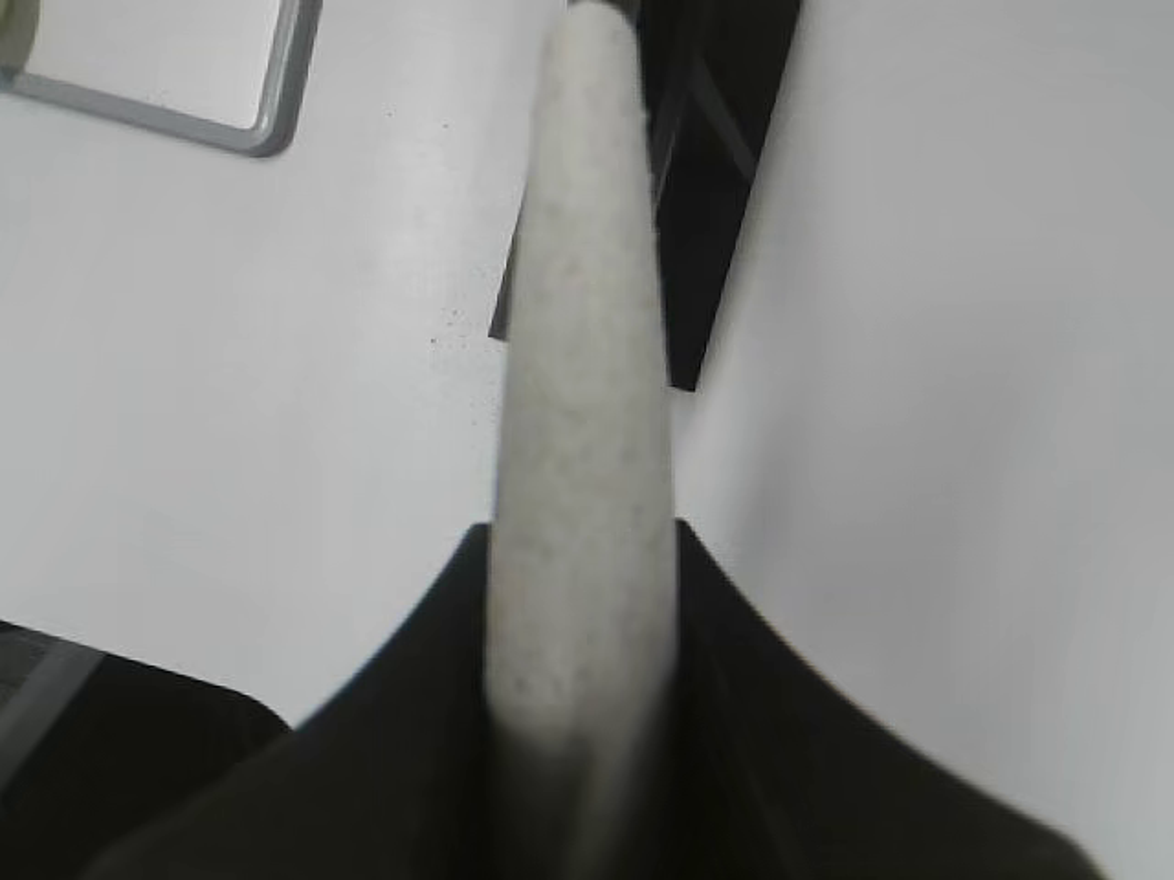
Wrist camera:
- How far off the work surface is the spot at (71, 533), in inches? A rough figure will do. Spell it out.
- zero inches
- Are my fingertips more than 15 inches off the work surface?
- no
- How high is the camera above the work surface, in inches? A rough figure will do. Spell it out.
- thirteen inches
